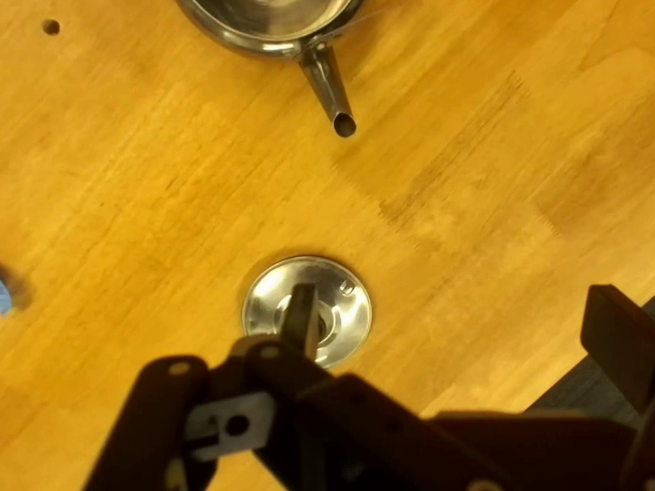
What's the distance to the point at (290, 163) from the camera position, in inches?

13.5 inches

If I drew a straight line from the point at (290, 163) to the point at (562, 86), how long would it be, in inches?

7.7 inches

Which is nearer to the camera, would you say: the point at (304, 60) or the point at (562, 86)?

the point at (304, 60)

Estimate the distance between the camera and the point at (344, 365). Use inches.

15.5 inches

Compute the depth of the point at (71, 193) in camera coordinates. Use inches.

13.4 inches

